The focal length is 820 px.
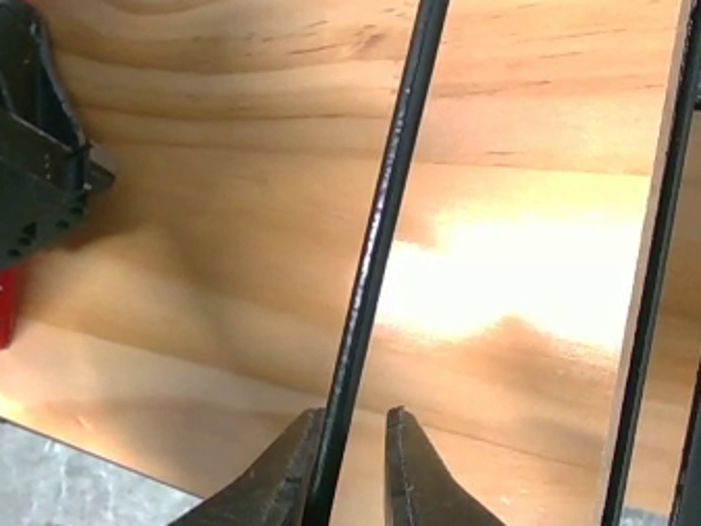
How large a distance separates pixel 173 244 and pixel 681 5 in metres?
0.15

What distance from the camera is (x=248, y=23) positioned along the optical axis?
9.03 inches

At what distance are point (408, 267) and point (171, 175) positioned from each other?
86mm

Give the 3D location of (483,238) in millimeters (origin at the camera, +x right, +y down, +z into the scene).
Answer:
(30, -5, 181)

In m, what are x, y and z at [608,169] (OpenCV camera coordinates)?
(0.053, -0.019, 0.166)

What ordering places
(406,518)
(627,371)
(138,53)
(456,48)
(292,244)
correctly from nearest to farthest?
(406,518), (627,371), (456,48), (292,244), (138,53)

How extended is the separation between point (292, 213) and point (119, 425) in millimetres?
88

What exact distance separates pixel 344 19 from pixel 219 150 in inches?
1.98

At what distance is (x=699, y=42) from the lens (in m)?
0.17

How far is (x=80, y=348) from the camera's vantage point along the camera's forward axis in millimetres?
259

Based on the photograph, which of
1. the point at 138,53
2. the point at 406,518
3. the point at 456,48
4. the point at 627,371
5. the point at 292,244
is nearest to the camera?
the point at 406,518

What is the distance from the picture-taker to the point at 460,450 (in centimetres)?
17.9

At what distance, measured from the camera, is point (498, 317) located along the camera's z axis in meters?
0.18

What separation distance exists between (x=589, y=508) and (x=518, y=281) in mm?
49

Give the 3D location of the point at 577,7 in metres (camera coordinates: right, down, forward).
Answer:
(0.048, -0.053, 0.174)

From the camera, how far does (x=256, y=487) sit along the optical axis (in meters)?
0.10

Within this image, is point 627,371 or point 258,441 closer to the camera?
point 627,371

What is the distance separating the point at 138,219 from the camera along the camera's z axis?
9.76 inches

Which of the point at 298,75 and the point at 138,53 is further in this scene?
the point at 138,53

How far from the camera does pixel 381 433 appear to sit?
191mm

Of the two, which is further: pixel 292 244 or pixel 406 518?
pixel 292 244

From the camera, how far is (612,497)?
0.538ft

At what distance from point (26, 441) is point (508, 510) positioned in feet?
1.51
